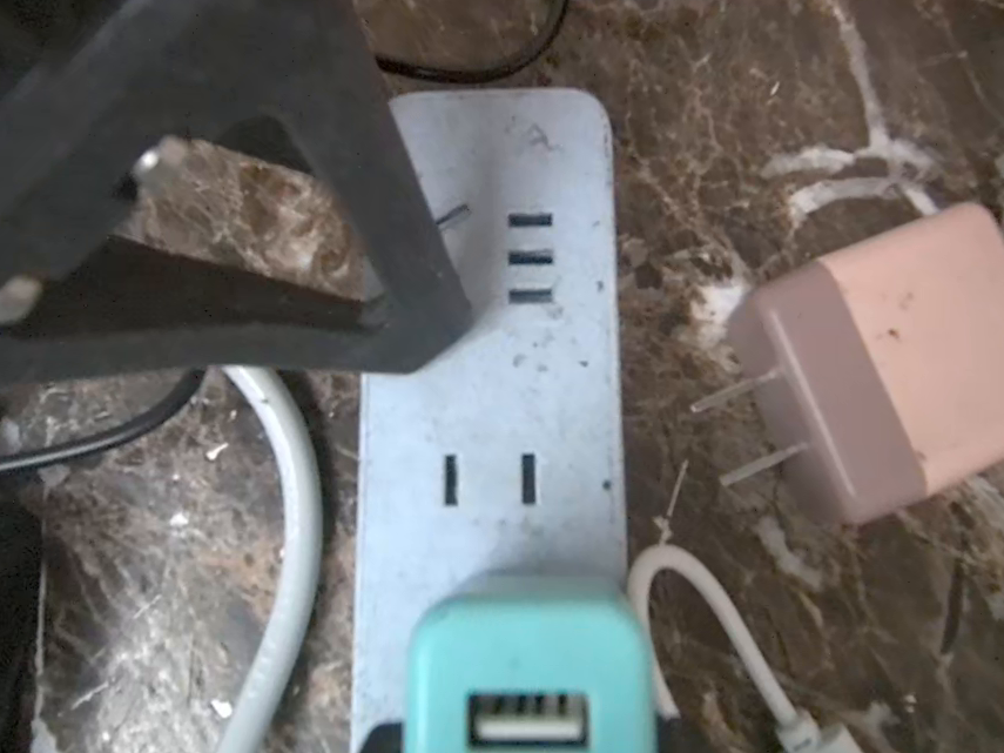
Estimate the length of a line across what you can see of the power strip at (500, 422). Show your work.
Physical span ≈ 4.3 cm
Edge pixels: (361, 418), (621, 426)
Span in pixels = √((621 - 361)² + (426 - 418)²) = 260 px
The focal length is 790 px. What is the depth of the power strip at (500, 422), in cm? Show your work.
Distance = focal length × physical span / span in pixels = 790 × 4.3 / 260 = 13.1 cm
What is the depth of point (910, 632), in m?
0.15
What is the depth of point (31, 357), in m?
0.09
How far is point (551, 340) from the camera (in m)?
0.13
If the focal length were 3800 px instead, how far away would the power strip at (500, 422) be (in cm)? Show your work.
Distance = focal length × physical span / span in pixels = 3800 × 4.3 / 260 = 62.8 cm
